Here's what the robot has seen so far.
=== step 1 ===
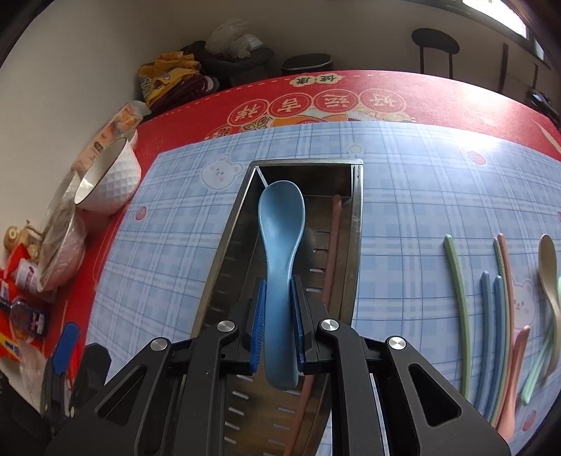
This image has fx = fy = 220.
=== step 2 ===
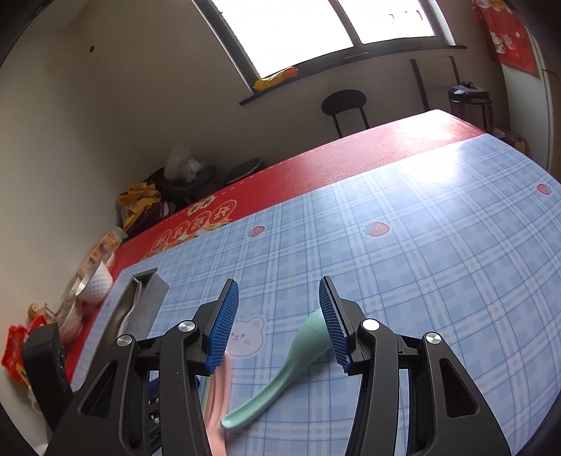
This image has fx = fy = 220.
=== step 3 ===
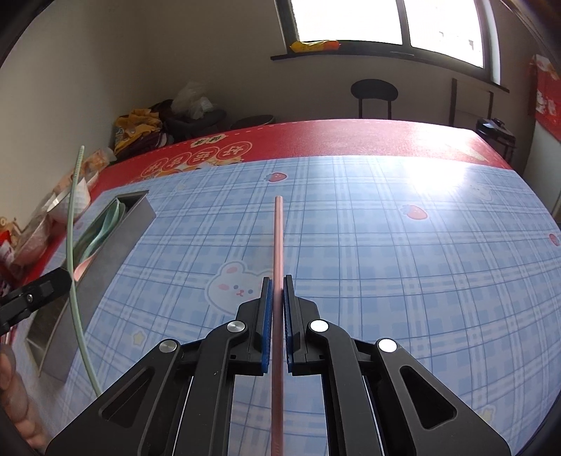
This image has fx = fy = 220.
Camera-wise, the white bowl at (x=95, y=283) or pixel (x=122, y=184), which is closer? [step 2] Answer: the white bowl at (x=95, y=283)
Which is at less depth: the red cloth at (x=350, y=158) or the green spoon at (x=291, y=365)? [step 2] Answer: the green spoon
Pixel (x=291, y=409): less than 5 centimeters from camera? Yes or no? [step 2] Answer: no
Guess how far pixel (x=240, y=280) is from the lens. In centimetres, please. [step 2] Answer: 26 centimeters
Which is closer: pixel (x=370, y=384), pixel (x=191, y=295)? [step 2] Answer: pixel (x=370, y=384)
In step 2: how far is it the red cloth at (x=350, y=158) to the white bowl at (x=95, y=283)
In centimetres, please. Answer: 69 centimeters
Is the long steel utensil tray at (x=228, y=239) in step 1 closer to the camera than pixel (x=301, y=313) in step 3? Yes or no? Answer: no
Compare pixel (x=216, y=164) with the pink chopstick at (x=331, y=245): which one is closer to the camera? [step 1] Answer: the pink chopstick at (x=331, y=245)
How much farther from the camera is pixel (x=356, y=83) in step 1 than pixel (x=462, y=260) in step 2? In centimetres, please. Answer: 15 centimeters
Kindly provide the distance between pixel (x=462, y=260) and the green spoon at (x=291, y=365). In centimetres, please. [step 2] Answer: 17 centimeters
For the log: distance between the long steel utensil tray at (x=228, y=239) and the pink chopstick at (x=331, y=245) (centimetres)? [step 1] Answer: 8 centimeters
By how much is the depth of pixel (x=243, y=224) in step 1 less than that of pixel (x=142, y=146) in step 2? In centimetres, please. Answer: 100 centimeters
